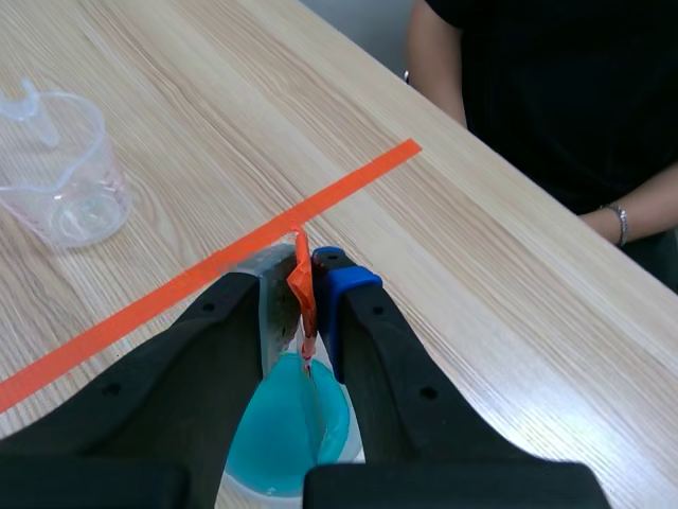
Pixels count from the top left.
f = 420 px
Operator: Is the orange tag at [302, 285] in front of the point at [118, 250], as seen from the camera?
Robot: yes
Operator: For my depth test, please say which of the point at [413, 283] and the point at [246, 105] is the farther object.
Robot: point at [246, 105]
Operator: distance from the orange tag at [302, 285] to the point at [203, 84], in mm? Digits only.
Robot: 408
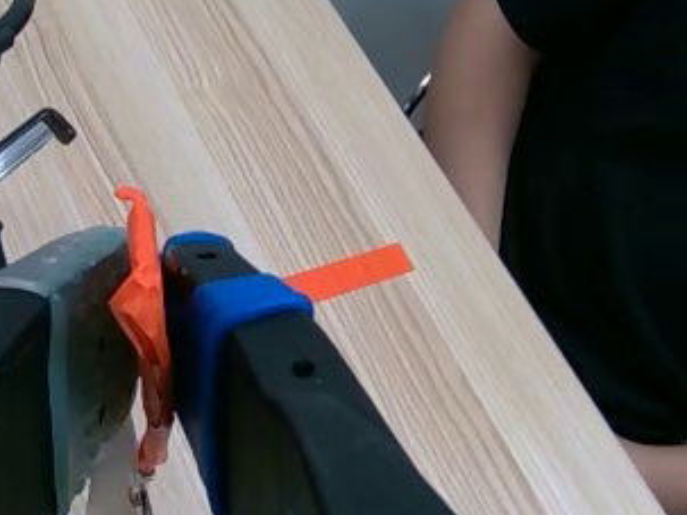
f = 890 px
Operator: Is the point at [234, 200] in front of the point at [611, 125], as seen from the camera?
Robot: yes
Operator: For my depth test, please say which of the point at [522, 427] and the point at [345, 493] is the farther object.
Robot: point at [522, 427]
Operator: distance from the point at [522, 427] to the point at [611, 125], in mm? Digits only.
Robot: 286
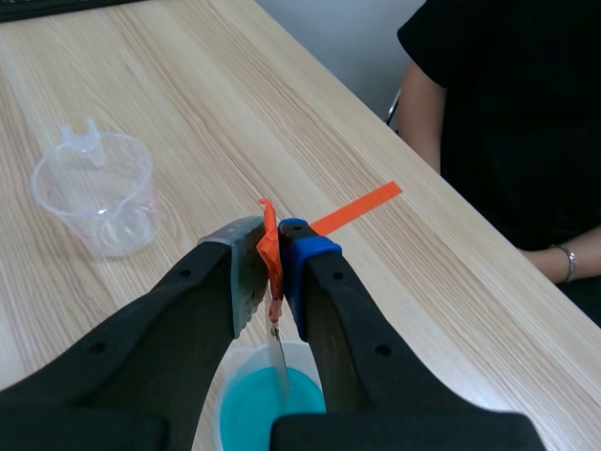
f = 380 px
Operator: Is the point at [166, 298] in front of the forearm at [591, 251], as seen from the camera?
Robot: yes
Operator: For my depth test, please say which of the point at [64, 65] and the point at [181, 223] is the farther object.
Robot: point at [64, 65]
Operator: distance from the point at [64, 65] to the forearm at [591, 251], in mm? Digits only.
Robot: 808
